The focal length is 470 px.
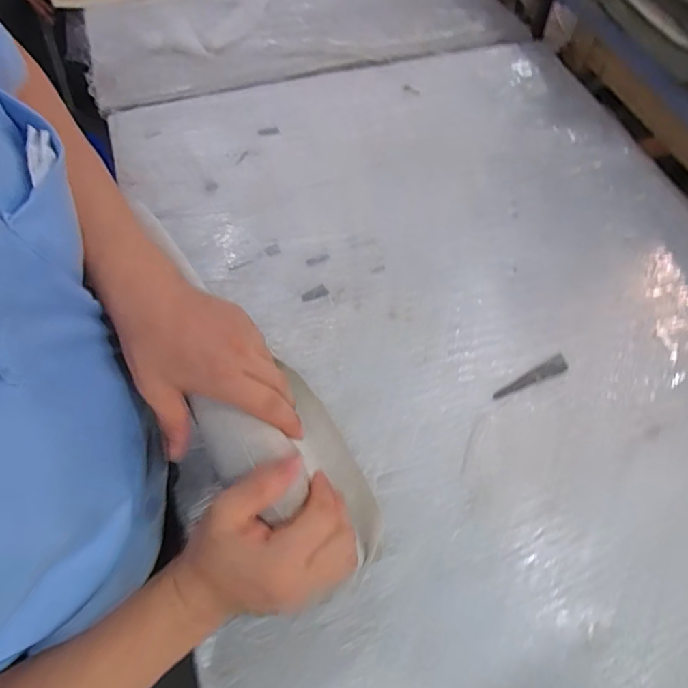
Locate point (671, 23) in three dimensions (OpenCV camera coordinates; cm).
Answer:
(71.7, -70.2, 103.6)

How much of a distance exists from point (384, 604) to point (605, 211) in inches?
36.60

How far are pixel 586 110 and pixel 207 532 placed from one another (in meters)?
1.336

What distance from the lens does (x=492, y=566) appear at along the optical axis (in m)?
0.688

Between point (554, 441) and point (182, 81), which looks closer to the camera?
point (554, 441)

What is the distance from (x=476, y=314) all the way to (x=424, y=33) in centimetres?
95.8

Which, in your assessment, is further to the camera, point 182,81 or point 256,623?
point 182,81

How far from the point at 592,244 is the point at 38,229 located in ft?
3.389

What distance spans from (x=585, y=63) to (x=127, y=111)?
120.8 centimetres

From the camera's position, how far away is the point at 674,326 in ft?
2.906

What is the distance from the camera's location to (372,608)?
0.658 metres

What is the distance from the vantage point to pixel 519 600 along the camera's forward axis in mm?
667

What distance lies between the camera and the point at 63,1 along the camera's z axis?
53.81 inches

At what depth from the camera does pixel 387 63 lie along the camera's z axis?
128.0cm

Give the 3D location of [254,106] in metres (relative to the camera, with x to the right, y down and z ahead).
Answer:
(-0.221, -0.586, 1.164)

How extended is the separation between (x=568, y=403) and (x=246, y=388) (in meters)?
0.647

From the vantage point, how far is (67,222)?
11.21 inches

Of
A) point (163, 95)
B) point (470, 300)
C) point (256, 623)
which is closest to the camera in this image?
point (256, 623)

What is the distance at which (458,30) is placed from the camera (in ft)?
4.619

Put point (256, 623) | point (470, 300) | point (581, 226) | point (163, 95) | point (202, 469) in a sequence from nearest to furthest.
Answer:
point (256, 623) → point (202, 469) → point (470, 300) → point (581, 226) → point (163, 95)

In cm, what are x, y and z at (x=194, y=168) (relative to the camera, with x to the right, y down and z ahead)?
(-33.6, -39.5, 106.2)

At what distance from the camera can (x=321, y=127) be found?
3.704ft
